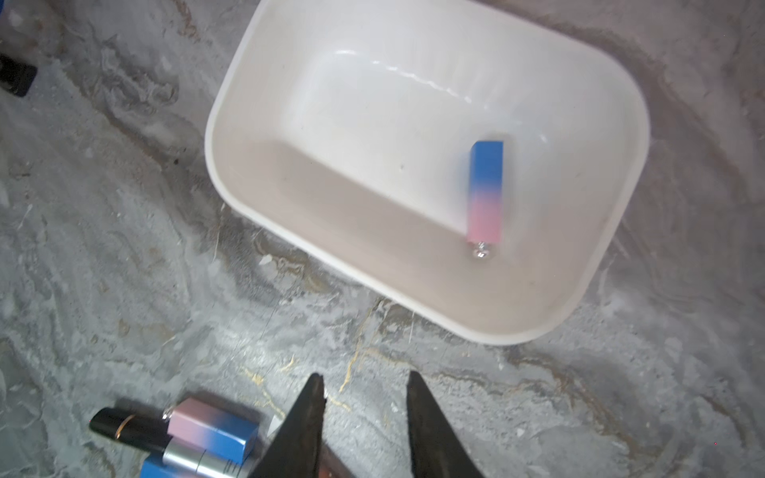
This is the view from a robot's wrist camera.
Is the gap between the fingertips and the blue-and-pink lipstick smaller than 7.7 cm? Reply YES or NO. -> NO
